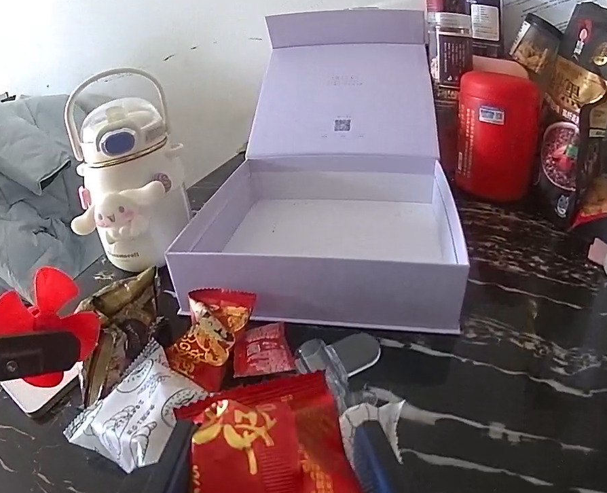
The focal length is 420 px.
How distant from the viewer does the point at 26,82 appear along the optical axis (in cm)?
96.8

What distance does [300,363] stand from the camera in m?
0.251

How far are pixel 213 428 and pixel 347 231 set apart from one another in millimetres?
344

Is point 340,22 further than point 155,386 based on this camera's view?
Yes

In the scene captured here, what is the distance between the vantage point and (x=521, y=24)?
514 mm

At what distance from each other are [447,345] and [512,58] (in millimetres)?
458

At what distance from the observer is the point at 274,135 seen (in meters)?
0.502

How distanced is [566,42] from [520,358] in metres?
0.452

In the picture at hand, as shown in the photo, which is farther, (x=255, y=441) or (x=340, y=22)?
(x=340, y=22)

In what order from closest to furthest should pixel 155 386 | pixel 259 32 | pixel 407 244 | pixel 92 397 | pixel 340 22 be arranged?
pixel 155 386 → pixel 92 397 → pixel 407 244 → pixel 340 22 → pixel 259 32

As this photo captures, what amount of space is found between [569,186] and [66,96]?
1.081 meters

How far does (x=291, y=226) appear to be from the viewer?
450 millimetres

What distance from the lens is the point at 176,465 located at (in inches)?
3.33

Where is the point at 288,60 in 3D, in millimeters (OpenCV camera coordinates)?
(-18, -275, 572)

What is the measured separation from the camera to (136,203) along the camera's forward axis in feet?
1.105

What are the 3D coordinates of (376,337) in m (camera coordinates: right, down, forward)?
(0.054, 0.066, 0.299)

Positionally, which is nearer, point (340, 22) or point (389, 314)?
point (389, 314)

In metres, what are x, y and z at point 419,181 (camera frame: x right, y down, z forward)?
(0.134, -0.078, 0.469)

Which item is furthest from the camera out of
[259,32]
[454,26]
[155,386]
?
[259,32]

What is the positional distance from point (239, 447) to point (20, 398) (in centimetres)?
26.5

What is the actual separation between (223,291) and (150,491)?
0.771ft

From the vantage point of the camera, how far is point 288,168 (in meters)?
0.492

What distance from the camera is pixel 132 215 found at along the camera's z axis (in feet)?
1.122
